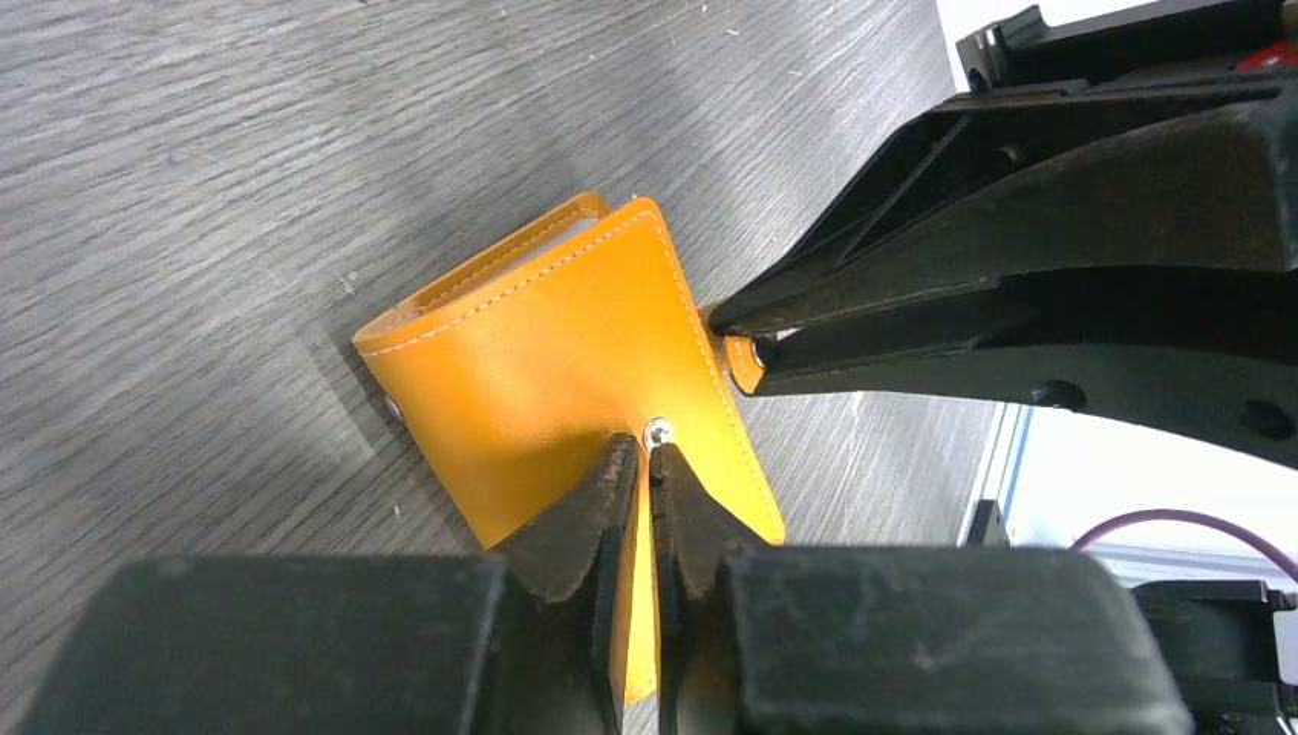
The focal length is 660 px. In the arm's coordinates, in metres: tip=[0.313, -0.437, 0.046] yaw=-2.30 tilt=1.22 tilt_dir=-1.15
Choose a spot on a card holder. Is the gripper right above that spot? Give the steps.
Card holder: at (547, 351)
Spot straight below the gripper: (550, 453)
Gap right in the picture: about -0.025 m
Gap up in the picture: about 0.019 m
Picture right, in the arm's axes = (cos(yaw), sin(yaw)) = (cos(-2.30), sin(-2.30)) = (-0.666, -0.746)
Picture up, in the arm's axes = (-sin(yaw), cos(yaw)) = (0.746, -0.666)
Move = gap right * picture right + gap up * picture up = -0.025 * (-0.666, -0.746) + 0.019 * (0.746, -0.666) = (0.031, 0.006) m
Target = tip + move = (0.313, -0.437) + (0.031, 0.006) = (0.344, -0.431) m
Distance to move = sqrt(0.031^2 + 0.006^2) = 0.032 m
Lined up (within 0.02 m)? 0.032 >= 0.02, so no
